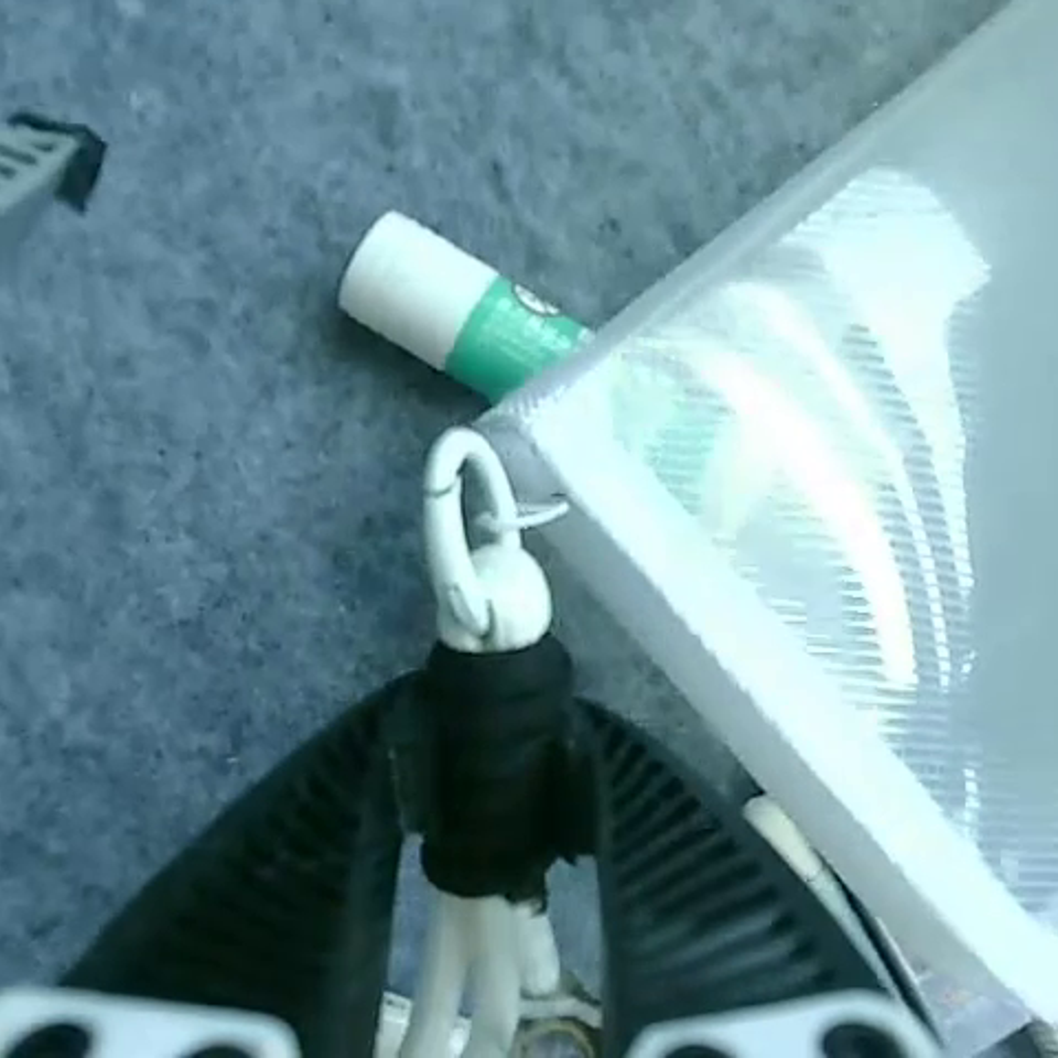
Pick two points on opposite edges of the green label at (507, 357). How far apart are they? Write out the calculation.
True span ≈ 1.8 cm
Edge pixels: (485, 392), (543, 302)
Span in the image = sqrt((543 - 485)^2 + (392 - 302)^2) = 107 px
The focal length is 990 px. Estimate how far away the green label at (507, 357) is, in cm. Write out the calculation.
Distance = focal length * true span / span in the image = 990 * 1.8 / 107 = 16.7 cm
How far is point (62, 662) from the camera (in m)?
0.173
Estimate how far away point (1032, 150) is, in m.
0.192
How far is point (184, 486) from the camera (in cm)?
17.6
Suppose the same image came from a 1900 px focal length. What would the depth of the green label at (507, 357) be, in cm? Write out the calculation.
Distance = focal length * true span / span in the image = 1900 * 1.8 / 107 = 32.0 cm
